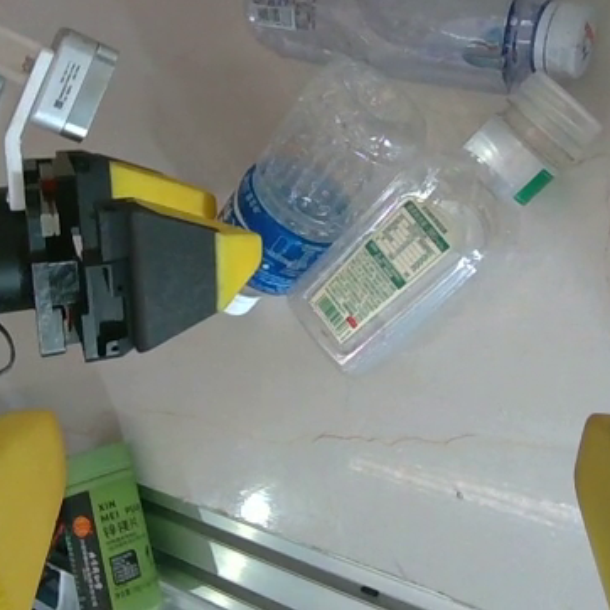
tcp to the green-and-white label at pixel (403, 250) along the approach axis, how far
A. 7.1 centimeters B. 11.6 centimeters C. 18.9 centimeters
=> C
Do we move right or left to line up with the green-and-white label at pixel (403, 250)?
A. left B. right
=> B
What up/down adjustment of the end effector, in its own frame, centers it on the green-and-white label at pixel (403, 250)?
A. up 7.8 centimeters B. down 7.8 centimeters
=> B
